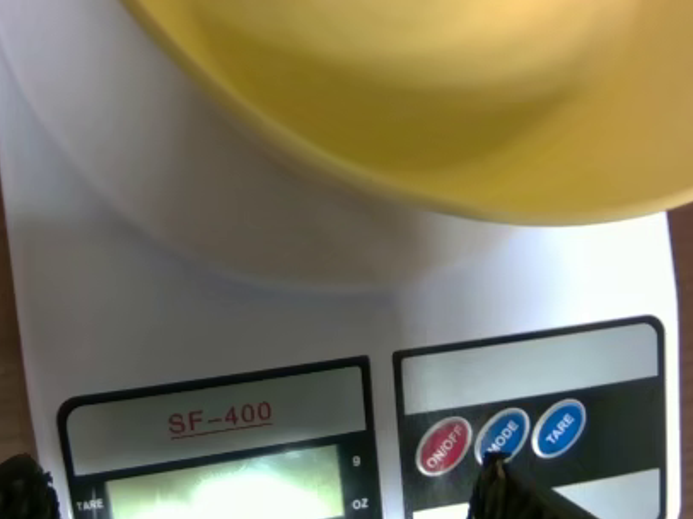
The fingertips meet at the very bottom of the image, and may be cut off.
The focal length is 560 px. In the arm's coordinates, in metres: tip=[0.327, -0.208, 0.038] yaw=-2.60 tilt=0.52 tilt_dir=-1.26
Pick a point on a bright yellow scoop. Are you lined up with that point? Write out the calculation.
Bright yellow scoop: at (504, 106)
Going straight down, the gripper lands at: (247, 460)
Offset right in the image ≈ 0.046 m
Offset up in the image ≈ 0.071 m
Image right, in the arm's axes = (cos(yaw), sin(yaw)) = (cos(-2.60), sin(-2.60)) = (-0.857, -0.516)
Image up, in the arm's axes = (-sin(yaw), cos(yaw)) = (0.516, -0.857)
Move = offset right × image right + offset up × image up = 0.046 × (-0.857, -0.516) + 0.071 × (0.516, -0.857) = (-0.003, -0.085) m
Goal = tip + move = (0.327, -0.208) + (-0.003, -0.085) = (0.324, -0.293) m
Length of the move = √((-0.003)² + (-0.085)²) = 0.085 m
Lined up (within 0.02 m)? 0.085 ≥ 0.02, so no
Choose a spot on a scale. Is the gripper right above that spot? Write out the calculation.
Scale: at (299, 340)
Going straight down, the gripper lands at: (247, 460)
Offset right in the image ≈ 0.011 m
Offset up in the image ≈ 0.026 m
Image right, in the arm's axes = (cos(yaw), sin(yaw)) = (cos(-2.60), sin(-2.60)) = (-0.857, -0.516)
Image up, in the arm's axes = (-sin(yaw), cos(yaw)) = (0.516, -0.857)
Move = offset right × image right + offset up × image up = 0.011 × (-0.857, -0.516) + 0.026 × (0.516, -0.857) = (0.004, -0.028) m
Goal = tip + move = (0.327, -0.208) + (0.004, -0.028) = (0.331, -0.236) m
Length of the move = √(0.004² + (-0.028)²) = 0.028 m
Lined up (within 0.02 m)? 0.028 ≥ 0.02, so no
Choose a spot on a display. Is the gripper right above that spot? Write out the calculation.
Display: at (192, 513)
Going straight down, the gripper lands at: (247, 460)
Offset right in the image ≈ -0.012 m
Offset up in the image ≈ -0.013 m
Image right, in the arm's axes = (cos(yaw), sin(yaw)) = (cos(-2.60), sin(-2.60)) = (-0.857, -0.516)
Image up, in the arm's axes = (-sin(yaw), cos(yaw)) = (0.516, -0.857)
Move = offset right × image right + offset up × image up = -0.012 × (-0.857, -0.516) + (-0.013) × (0.516, -0.857) = (0.004, 0.017) m
Goal = tip + move = (0.327, -0.208) + (0.004, 0.017) = (0.331, -0.191) m
Length of the move = √(0.004² + 0.017²) = 0.017 m
Lined up (within 0.02 m)? 0.017 < 0.02, so yes
